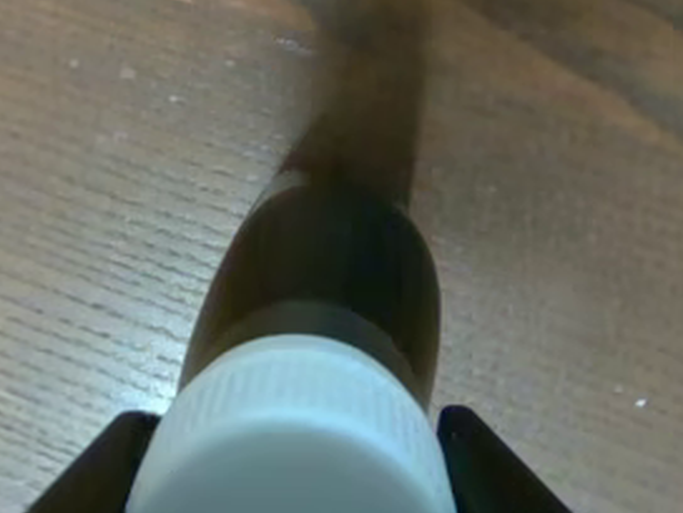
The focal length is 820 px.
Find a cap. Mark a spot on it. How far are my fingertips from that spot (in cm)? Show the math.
Where the fingertips would meet: pixel (269, 450), depth: about 9.5 cm
Cap: pixel (290, 504), depth: about 7.3 cm
Forward = object depth - fingertip depth = 7.3 - 9.5 = -2.2 cm
Right of the fingertips: about 0.2 cm
Down from the fingertips: about -0.3 cm
Total distance = sqrt(forward^2 + right^2 + down^2) = sqrt((-2.2)^2 + 0.2^2 + (-0.3)^2) = 2.2 cm
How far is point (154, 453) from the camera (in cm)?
7.7
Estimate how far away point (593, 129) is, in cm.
17.1
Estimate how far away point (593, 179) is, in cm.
17.2
